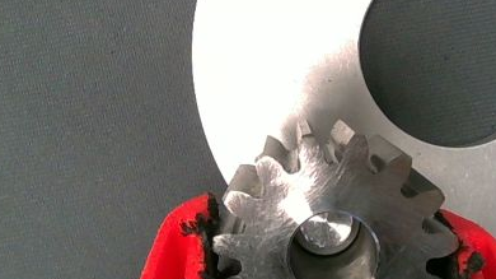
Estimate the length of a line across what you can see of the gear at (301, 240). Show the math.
Real size ≈ 3.3 cm
Opposite edges: (230, 225), (425, 268)
Apparent size = sqrt((425 - 230)^2 + (268 - 225)^2) = 200 px
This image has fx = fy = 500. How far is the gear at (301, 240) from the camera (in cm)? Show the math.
Depth = focal length * real size / apparent size = 500 * 3.3 / 200 = 8.2 cm
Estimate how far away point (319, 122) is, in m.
0.129
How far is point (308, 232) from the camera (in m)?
0.087
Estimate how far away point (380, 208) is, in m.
0.080
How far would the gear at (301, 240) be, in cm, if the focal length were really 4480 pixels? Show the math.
Depth = focal length * real size / apparent size = 4480 * 3.3 / 200 = 73.9 cm
